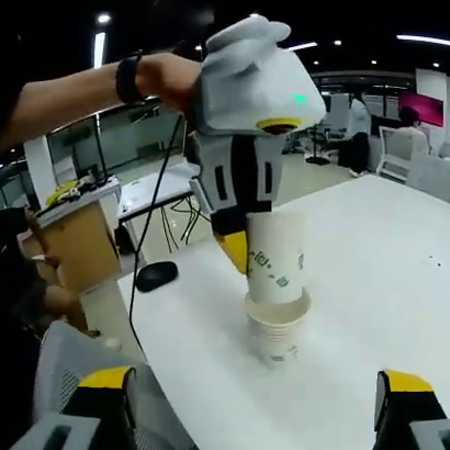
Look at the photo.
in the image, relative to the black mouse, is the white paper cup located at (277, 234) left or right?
right

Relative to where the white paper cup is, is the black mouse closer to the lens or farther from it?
farther

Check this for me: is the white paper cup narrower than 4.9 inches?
yes

